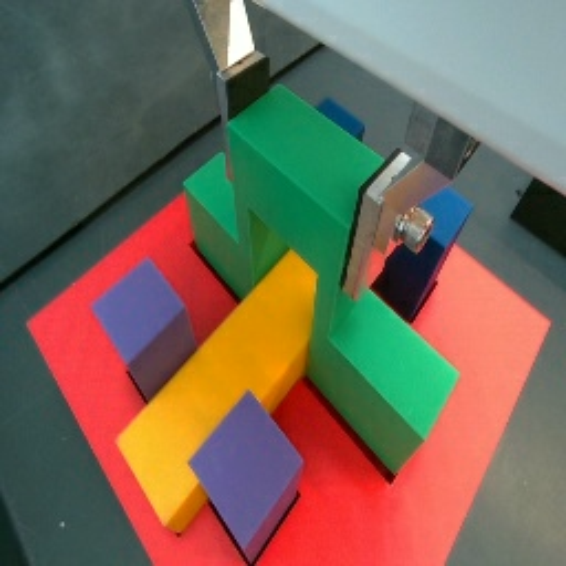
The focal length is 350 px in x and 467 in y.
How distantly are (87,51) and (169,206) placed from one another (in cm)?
15.0

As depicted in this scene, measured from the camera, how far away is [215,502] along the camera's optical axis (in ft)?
0.384

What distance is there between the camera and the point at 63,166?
296 millimetres

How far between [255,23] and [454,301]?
0.316m

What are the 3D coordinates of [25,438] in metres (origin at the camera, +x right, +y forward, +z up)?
(-0.169, 0.232, -0.078)

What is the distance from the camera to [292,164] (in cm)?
12.9

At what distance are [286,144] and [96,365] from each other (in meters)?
0.145

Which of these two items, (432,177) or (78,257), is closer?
(432,177)

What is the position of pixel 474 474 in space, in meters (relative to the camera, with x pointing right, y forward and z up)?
(0.101, 0.175, -0.072)

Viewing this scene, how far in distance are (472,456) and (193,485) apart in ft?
0.462

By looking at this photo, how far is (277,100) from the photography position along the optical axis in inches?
5.80

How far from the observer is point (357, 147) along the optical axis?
0.134m

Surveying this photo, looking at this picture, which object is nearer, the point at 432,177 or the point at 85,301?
the point at 432,177

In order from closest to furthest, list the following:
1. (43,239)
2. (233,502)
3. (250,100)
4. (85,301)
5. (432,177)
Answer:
(432,177) → (233,502) → (250,100) → (85,301) → (43,239)

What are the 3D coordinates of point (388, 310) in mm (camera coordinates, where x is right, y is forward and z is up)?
(54, 168, -9)

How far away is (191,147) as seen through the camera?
361mm

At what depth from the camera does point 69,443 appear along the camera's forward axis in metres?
0.231

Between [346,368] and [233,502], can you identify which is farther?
[346,368]

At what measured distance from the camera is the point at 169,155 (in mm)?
355

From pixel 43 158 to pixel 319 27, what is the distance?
0.978 feet

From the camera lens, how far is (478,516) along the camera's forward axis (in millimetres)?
215

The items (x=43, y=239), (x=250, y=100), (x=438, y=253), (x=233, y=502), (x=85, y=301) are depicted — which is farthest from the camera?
(x=43, y=239)

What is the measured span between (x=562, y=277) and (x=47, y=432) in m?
0.415
